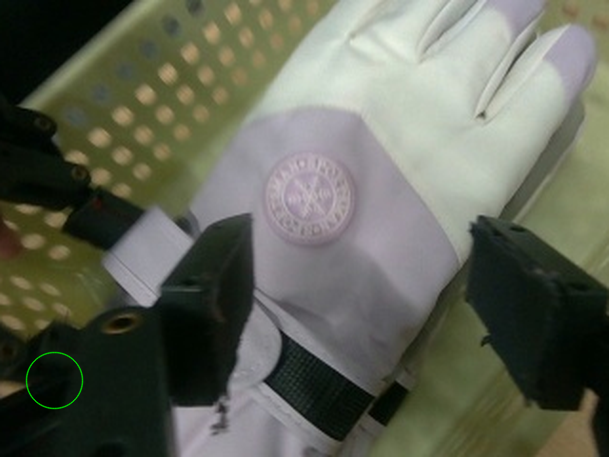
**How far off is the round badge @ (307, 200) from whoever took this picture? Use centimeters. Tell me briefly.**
About 11.5 cm from the camera.

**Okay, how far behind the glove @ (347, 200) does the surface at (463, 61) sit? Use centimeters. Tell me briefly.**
2.3 cm, approximately.

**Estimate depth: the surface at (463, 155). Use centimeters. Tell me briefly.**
Estimated at 12.0 cm.

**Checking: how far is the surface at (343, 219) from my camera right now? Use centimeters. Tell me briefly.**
Around 11.2 cm.

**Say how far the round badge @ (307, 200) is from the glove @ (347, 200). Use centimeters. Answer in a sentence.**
I get 1.1 cm.

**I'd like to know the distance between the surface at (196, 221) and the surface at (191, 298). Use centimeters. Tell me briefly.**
Approximately 7.6 cm.

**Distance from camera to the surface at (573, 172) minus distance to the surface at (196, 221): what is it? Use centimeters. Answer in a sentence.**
It's 4.1 cm deeper.

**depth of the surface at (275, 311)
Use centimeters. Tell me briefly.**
About 10.6 cm from the camera.

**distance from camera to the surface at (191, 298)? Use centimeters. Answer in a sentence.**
The depth is 7.0 cm.

